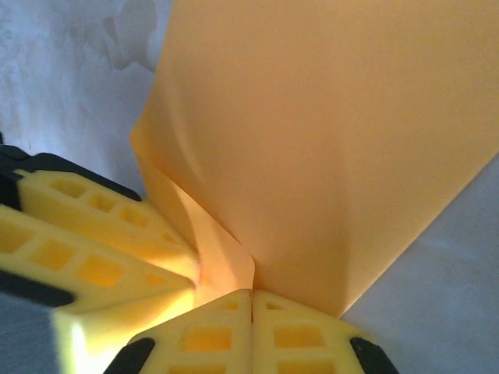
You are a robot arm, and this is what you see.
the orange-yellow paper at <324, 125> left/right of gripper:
right
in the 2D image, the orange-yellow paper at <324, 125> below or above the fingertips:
above
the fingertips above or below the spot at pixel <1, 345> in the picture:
above
